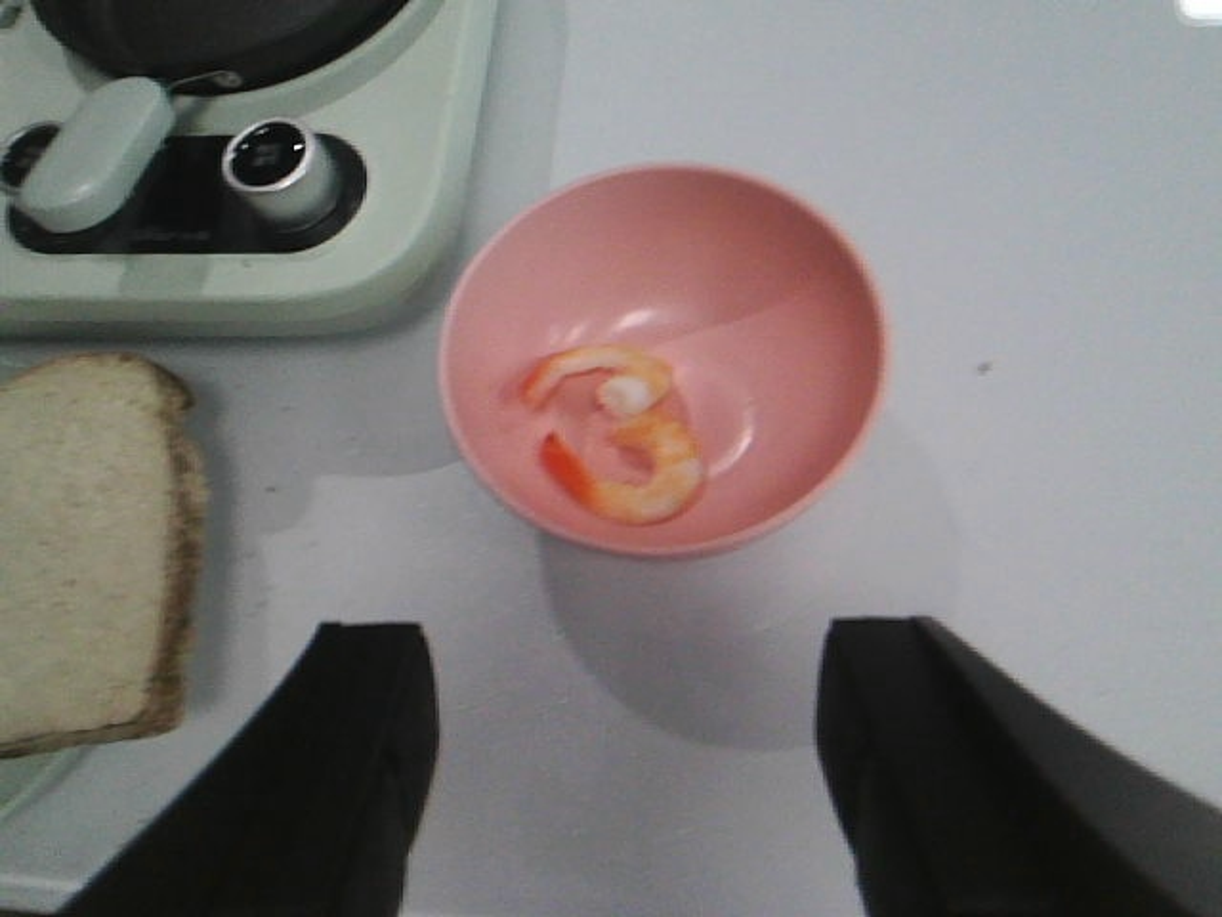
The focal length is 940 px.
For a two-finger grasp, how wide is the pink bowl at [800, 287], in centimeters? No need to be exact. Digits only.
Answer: 13
